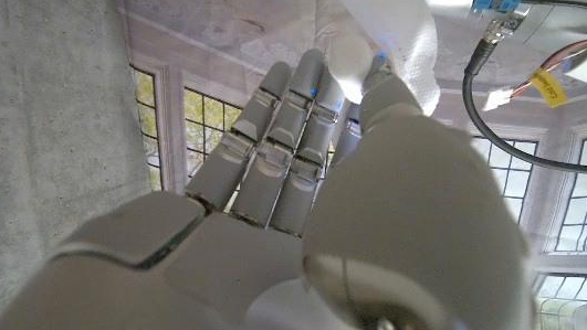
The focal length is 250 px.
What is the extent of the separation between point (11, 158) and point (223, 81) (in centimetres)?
44.3

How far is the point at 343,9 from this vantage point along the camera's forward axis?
1.961 feet

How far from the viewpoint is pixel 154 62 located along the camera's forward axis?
64.5cm

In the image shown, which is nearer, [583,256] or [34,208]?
[34,208]

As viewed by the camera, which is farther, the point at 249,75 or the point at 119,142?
the point at 119,142

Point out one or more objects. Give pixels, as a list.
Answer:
- white bandage (380, 11)

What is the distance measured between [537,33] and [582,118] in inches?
26.57

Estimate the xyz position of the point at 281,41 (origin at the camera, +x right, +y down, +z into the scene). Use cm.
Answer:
(-2.9, -27.7, 61.0)

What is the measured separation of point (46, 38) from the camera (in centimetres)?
55.3

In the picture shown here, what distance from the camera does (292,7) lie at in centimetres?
60.3

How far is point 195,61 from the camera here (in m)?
0.63

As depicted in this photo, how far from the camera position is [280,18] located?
60.5 cm

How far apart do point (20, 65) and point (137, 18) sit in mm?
252

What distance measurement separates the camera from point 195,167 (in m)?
0.69

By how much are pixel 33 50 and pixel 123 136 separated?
292 mm

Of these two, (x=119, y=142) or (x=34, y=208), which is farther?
(x=119, y=142)

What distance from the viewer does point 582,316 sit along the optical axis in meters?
0.68

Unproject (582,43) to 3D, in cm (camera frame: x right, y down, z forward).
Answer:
(19.8, -7.7, 16.8)
